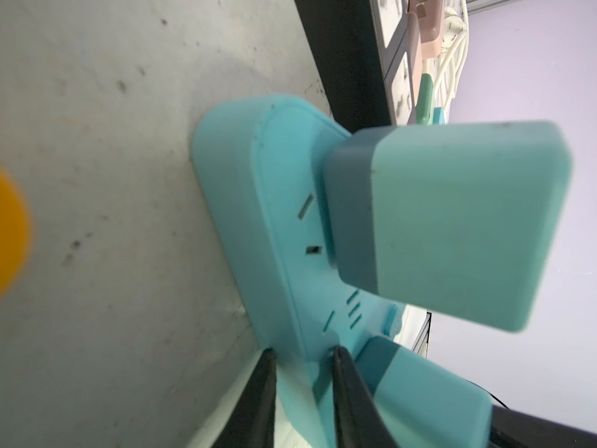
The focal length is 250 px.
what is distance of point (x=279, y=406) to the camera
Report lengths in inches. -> about 5.0 inches
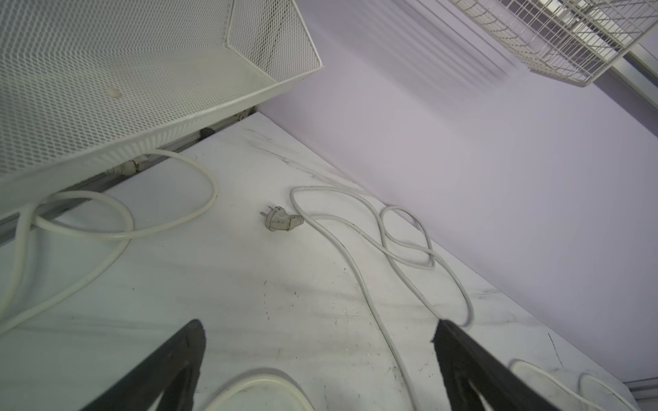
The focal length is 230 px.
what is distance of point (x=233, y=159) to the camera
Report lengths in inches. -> about 15.3 inches
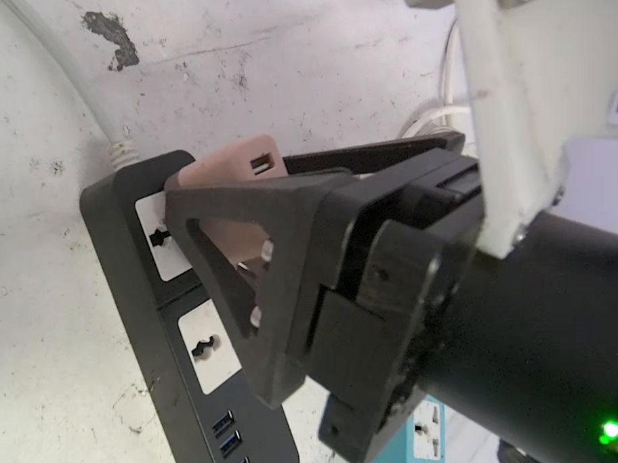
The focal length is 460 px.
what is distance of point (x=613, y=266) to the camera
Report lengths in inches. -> about 5.0 inches
